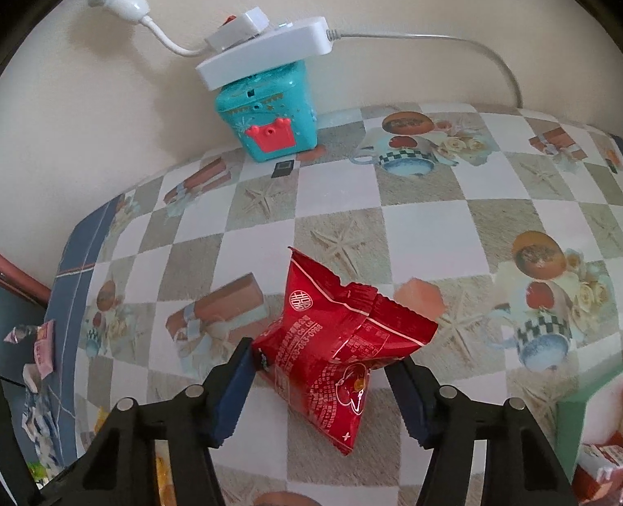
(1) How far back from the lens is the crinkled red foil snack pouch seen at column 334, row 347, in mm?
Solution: 80 mm
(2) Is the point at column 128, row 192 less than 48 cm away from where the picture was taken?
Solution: Yep
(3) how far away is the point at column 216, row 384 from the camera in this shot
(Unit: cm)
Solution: 7.1 cm
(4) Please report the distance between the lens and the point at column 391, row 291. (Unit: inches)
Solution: 5.7 in
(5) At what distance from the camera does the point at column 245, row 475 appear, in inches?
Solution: 4.3 in
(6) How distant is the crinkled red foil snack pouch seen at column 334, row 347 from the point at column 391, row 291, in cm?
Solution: 7.6 cm
